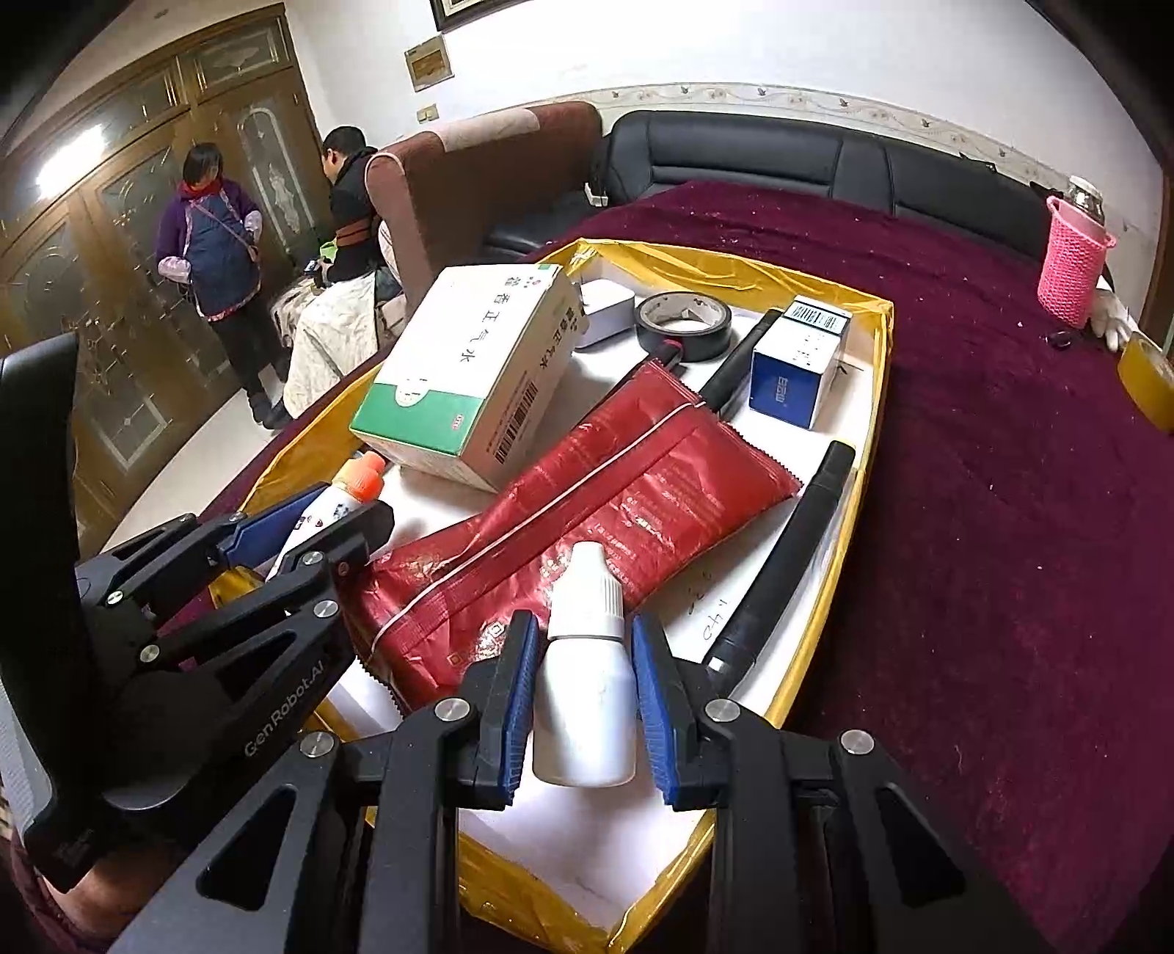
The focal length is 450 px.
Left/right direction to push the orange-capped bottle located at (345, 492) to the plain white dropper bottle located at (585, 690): right.
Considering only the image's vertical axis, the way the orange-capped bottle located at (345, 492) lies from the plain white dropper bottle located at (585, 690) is up.
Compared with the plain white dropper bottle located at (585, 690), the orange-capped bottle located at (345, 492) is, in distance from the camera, farther.
